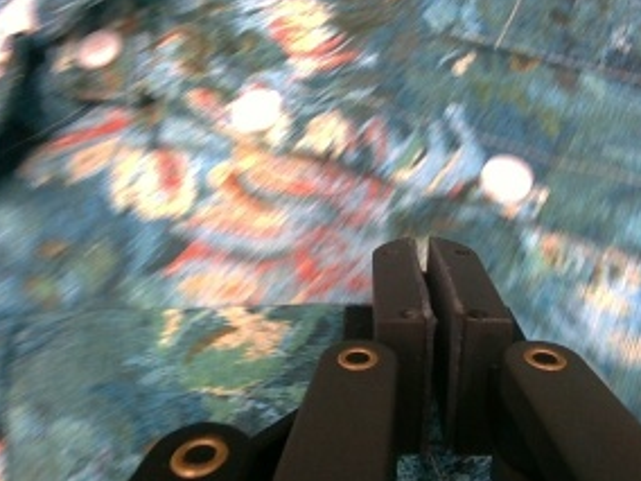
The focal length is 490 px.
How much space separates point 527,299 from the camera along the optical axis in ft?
0.55

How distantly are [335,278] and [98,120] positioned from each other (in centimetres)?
13.2

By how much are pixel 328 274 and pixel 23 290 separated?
12.0 cm

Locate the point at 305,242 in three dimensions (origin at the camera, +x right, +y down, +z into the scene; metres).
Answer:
(-0.005, 0.001, 0.192)

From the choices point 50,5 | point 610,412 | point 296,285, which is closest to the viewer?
point 610,412

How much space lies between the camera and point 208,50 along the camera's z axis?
0.23m

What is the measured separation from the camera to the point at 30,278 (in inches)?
8.08

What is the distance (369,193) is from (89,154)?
0.12 metres

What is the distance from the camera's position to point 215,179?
0.687ft

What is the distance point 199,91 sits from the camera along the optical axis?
0.23 m

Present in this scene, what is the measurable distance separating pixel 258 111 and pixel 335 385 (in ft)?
0.56

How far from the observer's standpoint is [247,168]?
0.685ft

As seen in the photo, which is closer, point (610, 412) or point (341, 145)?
point (610, 412)

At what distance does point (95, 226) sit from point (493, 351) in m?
0.18

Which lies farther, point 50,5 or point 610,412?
point 50,5

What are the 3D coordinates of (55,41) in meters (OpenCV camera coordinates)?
(-0.125, -0.095, 0.249)

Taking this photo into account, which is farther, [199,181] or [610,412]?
[199,181]

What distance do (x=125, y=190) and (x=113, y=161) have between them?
16 millimetres

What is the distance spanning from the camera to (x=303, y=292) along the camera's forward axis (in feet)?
0.60

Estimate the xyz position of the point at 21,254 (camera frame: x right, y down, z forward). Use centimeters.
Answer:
(-11.9, 0.6, 21.0)

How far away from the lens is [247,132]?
215mm

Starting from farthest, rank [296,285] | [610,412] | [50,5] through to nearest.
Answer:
[50,5]
[296,285]
[610,412]

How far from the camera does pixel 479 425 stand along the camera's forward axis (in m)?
0.08
